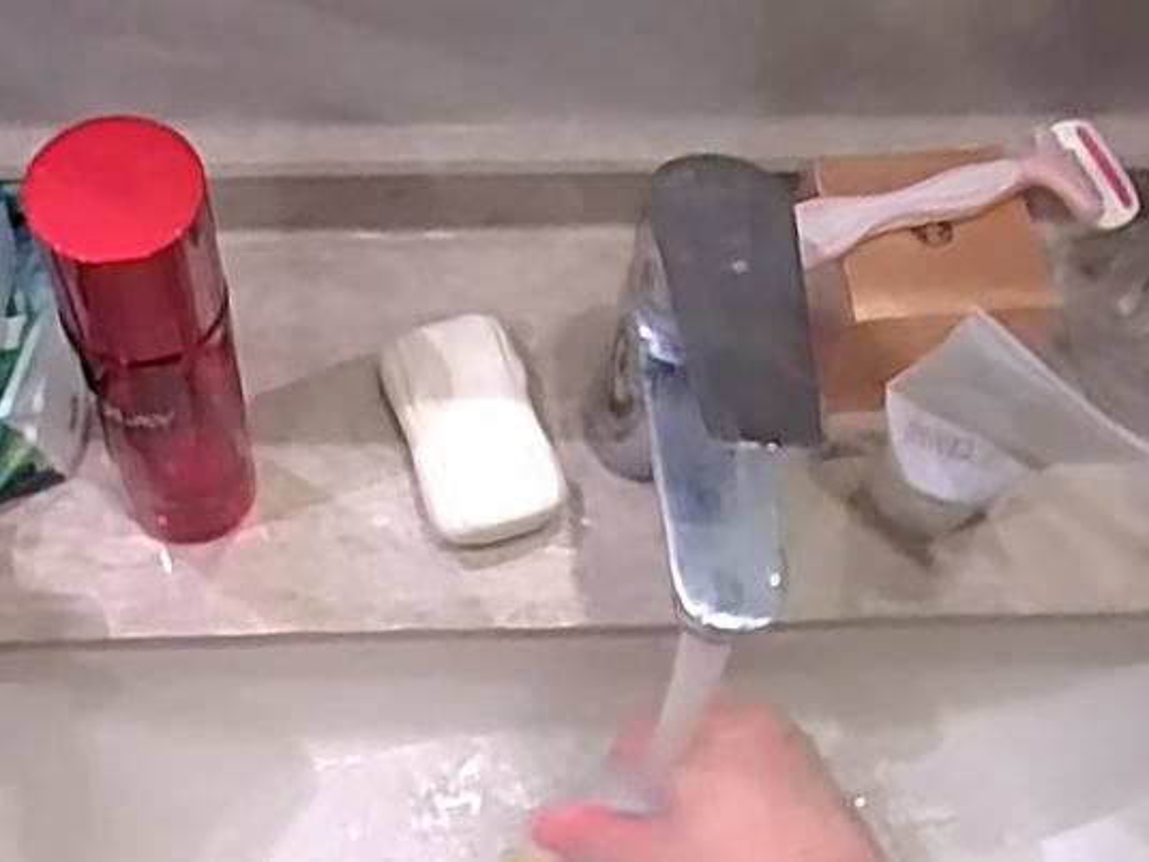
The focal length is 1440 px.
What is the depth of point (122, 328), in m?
0.408
